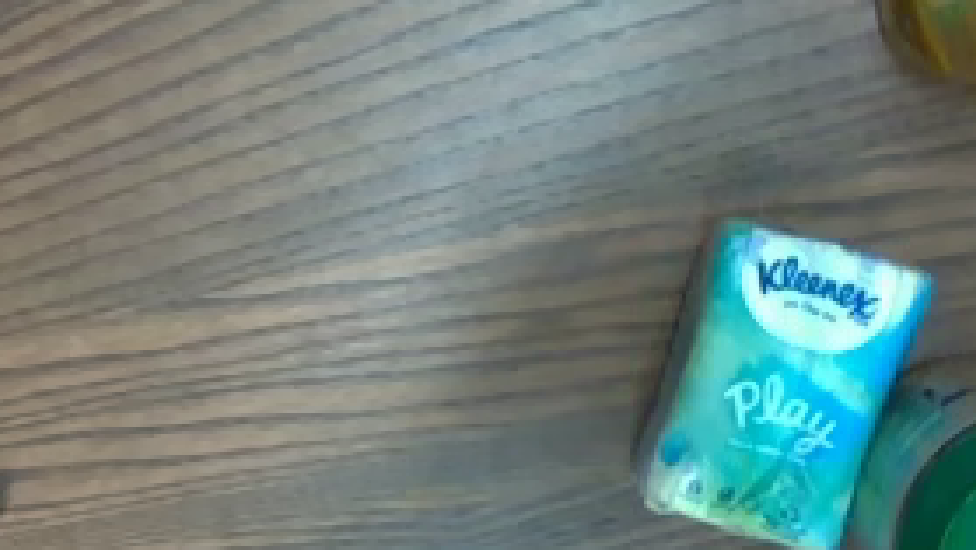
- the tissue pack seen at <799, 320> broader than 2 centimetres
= Yes.
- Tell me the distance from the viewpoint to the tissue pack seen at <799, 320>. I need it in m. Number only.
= 0.266
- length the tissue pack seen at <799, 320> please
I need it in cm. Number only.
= 7.3
